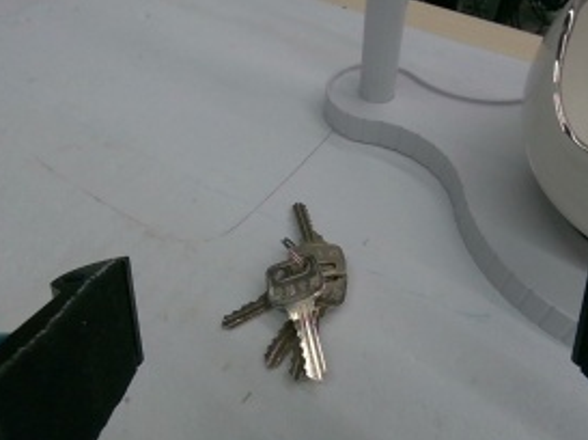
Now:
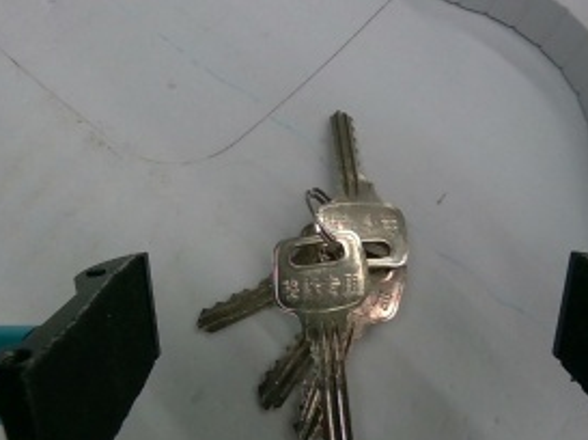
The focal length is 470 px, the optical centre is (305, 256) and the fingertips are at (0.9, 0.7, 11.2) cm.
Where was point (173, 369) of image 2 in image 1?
[208, 353]
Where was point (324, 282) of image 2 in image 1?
[297, 284]
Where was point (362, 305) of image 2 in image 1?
[323, 295]
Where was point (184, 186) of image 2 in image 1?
[206, 252]
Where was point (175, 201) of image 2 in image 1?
[201, 261]
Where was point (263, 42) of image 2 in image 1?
[247, 173]
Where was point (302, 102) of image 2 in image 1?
[274, 201]
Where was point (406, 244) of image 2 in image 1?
[345, 262]
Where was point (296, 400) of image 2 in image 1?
[288, 361]
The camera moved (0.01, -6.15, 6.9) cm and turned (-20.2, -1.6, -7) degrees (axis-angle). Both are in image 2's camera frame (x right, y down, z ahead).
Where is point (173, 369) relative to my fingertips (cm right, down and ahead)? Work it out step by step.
Match in image 1: (208, 353)
Lens distortion: small
Corrected for the turn = (208, 353) rotated by (20.2, 1.6, 7) degrees = (221, 174)
Disparity in y = 174 - 369 = -195 px
Pixels from centre = 174 - 256 = -82 px
Depth = (focal length * move down - pixels from centre * move ahead) / disparity = (470 * (-6.15) - (-82) * 6.9) / (-195) = (-2890.5 - (-565.8)) / (-195) = -2324.7 / (-195) = 11.9 cm
Right of the camera = (x - centre x) * depth / focal length = (173 - 305) * 11.9 / 470 = -3.3 cm
Down from the camera = (y - centre y) * depth / focal length = (369 - 256) * 11.9 / 470 = 2.9 cm
From the fingertips = (right, down, depth) - fingertips = (-3.3, 2.9, 11.9) - (0.9, 0.7, 11.2) = (-4.2, 2.2, 0.7) cm
Between the fingers? no
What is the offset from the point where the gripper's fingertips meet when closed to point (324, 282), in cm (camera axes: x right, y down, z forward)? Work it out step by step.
Match in image 1: (297, 284)
Lens distortion: small
Corrected for the turn = (297, 284) rotated by (20.2, 1.6, 7) degrees = (317, 114)
Disparity in y = 114 - 282 = -168 px
Pixels from centre = 114 - 256 = -142 px
Depth = (focal length * move down - pixels from centre * move ahead) / disparity = (470 * (-6.15) - (-142) * 6.9) / (-168) = (-2890.5 - (-979.8)) / (-168) = -1910.7 / (-168) = 11.4 cm
Right of the camera = (x - centre x) * depth / focal length = (324 - 305) * 11.4 / 470 = 0.5 cm
Down from the camera = (y - centre y) * depth / focal length = (282 - 256) * 11.4 / 470 = 0.6 cm
From the fingertips = (right, down, depth) - fingertips = (0.5, 0.6, 11.4) - (0.9, 0.7, 11.2) = (-0.4, -0.1, 0.2) cm
Between the fingers? yes
